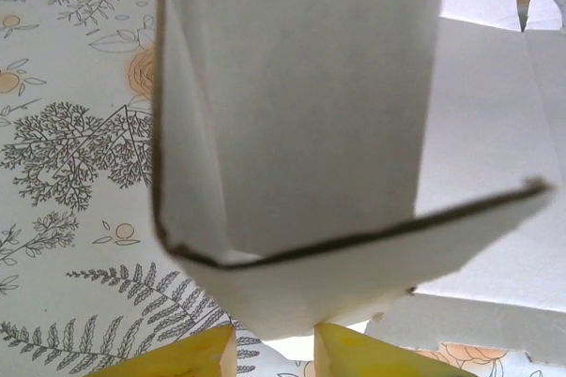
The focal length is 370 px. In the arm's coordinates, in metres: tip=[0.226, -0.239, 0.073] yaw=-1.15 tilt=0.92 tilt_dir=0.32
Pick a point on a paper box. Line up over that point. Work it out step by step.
Paper box: pixel (496, 128)
Where the gripper would land: (255, 359)
Offset right in the picture ≈ 0.127 m
Offset up in the picture ≈ 0.114 m
Picture right, in the arm's axes = (cos(yaw), sin(yaw)) = (cos(-1.15), sin(-1.15)) = (0.408, -0.913)
Picture up, in the arm's axes = (-sin(yaw), cos(yaw)) = (0.913, 0.408)
Move = offset right * picture right + offset up * picture up = 0.127 * (0.408, -0.913) + 0.114 * (0.913, 0.408) = (0.156, -0.069) m
Target = tip + move = (0.226, -0.239) + (0.156, -0.069) = (0.382, -0.308) m
Distance to move = sqrt(0.156^2 + (-0.069)^2) = 0.171 m
Lined up before moving (within 0.02 m)? 0.171 >= 0.02, so no
